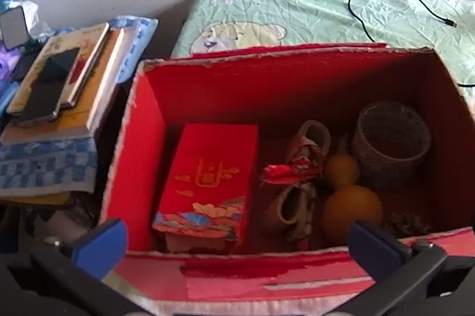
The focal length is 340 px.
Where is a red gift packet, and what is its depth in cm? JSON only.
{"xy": [207, 182], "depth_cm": 32.8}
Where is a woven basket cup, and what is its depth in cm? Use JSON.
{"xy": [390, 139], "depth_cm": 39.1}
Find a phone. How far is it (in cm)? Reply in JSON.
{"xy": [51, 86], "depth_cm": 48.6}
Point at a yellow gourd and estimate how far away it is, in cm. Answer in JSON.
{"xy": [351, 196], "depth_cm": 29.3}
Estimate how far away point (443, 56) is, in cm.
48.8
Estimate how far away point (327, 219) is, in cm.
29.4
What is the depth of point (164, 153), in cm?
37.4
